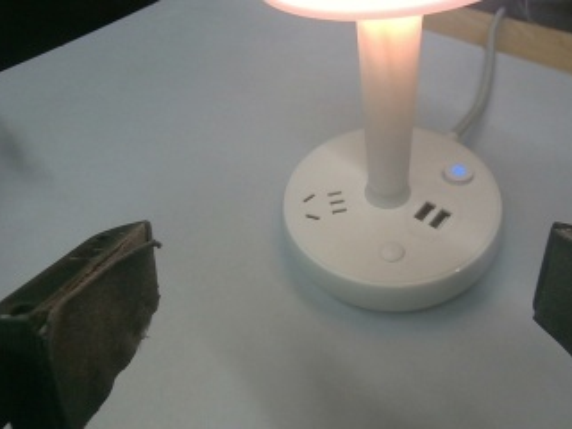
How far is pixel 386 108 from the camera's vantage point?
0.510 feet

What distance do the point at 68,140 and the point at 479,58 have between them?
0.359 metres

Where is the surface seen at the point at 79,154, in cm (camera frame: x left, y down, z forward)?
(16.8, -4.9, 32.5)

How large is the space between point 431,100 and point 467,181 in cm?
12.0

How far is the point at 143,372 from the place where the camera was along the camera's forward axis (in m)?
0.198

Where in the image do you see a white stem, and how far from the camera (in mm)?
[388, 97], 151 mm

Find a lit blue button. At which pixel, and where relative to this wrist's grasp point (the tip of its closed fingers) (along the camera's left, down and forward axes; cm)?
[458,170], offset (-7.9, -3.0, 9.3)

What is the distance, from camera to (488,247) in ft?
0.579

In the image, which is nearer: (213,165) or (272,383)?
(272,383)

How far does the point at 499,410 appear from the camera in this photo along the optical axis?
15.9cm

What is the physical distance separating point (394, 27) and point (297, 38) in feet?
0.950

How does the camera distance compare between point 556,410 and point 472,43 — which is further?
point 472,43

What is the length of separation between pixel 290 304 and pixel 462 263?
89 millimetres

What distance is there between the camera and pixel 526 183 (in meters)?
0.231

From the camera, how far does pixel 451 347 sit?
7.03 inches

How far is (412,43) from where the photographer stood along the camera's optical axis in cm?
13.5

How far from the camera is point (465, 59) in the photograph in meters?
0.324

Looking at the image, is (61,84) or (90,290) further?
(61,84)

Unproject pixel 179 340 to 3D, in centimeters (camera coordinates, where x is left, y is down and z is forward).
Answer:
(5.5, 6.6, 20.6)
